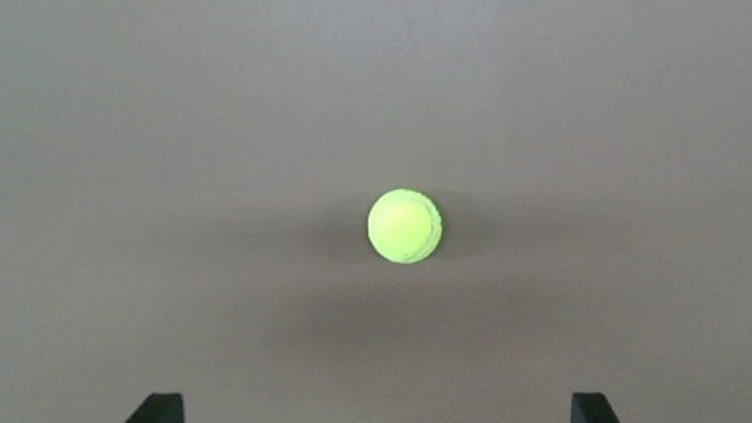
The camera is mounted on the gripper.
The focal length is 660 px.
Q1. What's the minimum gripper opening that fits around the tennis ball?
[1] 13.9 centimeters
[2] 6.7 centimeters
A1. [2]

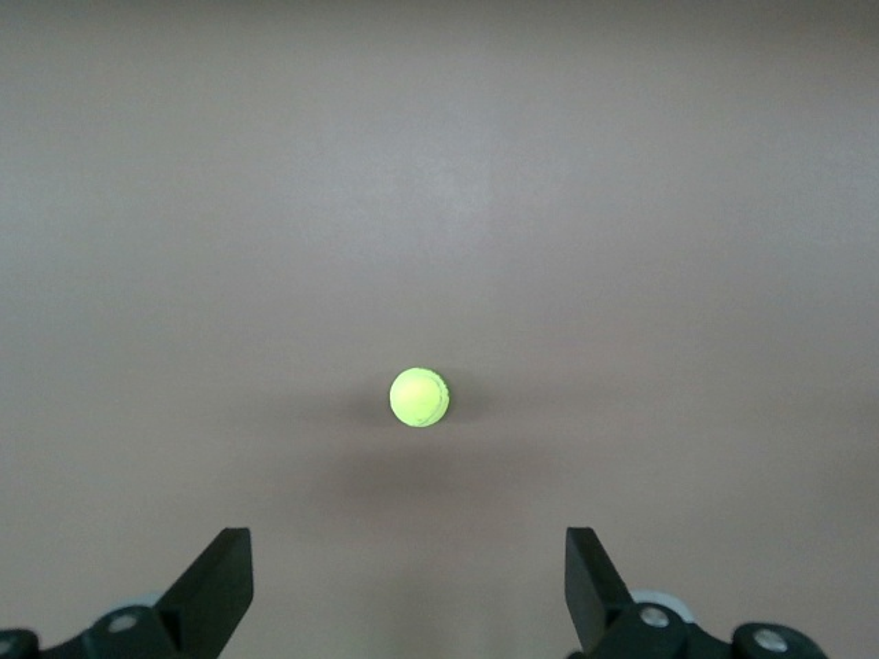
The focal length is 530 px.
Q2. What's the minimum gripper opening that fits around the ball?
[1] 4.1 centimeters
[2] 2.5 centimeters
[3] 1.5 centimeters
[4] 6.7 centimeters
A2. [4]

